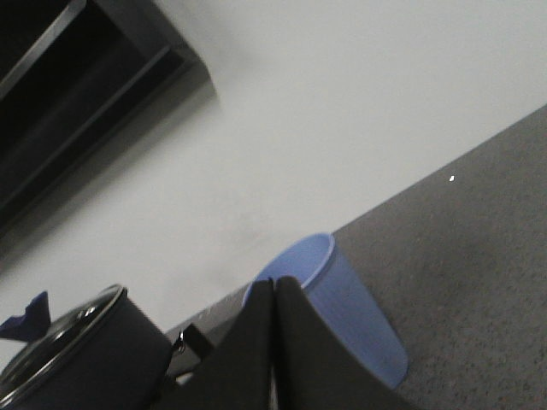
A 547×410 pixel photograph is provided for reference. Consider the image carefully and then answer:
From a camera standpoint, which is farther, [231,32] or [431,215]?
[231,32]

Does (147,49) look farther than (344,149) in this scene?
No

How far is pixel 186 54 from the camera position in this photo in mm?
496

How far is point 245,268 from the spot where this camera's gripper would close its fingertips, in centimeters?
53.9

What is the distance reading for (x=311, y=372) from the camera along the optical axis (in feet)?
0.227

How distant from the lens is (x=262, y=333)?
8.3 centimetres

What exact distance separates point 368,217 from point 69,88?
0.436 meters

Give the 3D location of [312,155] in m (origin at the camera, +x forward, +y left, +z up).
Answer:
(0.557, -0.047, 0.054)

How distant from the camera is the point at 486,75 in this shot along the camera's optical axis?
48.4cm

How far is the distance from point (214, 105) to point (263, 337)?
501 mm

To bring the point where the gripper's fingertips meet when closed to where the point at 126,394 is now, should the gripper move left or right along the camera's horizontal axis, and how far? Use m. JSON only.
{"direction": "left", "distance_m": 0.131}

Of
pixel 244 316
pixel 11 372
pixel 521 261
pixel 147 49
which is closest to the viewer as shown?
pixel 244 316

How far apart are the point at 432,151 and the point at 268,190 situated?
221mm

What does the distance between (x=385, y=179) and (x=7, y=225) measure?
0.560 meters

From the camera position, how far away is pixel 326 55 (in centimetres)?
50.5

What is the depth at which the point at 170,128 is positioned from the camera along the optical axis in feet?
1.897

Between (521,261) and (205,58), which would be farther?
(205,58)

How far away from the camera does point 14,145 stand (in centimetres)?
61.4

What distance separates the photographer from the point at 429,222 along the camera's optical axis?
0.441m

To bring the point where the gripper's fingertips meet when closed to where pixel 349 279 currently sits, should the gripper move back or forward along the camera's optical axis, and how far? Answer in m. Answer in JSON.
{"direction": "forward", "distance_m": 0.155}

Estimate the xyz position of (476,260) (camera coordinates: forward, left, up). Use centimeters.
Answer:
(34.0, -16.1, -5.2)

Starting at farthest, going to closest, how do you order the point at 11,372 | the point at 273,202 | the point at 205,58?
the point at 273,202 > the point at 205,58 > the point at 11,372

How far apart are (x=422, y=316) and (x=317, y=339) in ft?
0.901

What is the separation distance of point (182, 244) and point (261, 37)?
1.074 ft

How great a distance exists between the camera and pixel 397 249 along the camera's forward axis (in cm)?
43.9

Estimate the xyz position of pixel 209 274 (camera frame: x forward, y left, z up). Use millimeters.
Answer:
(663, 106, -124)

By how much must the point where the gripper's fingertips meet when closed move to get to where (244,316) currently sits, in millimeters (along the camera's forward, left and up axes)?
(-28, 8, 6)
